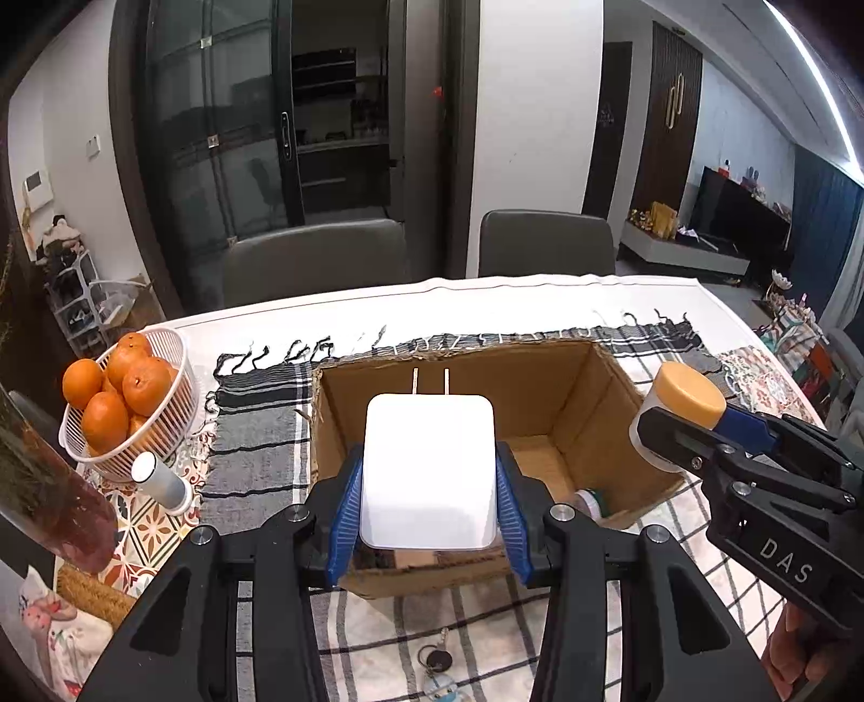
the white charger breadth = 4 centimetres.
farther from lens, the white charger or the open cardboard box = The open cardboard box.
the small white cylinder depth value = 25 centimetres.
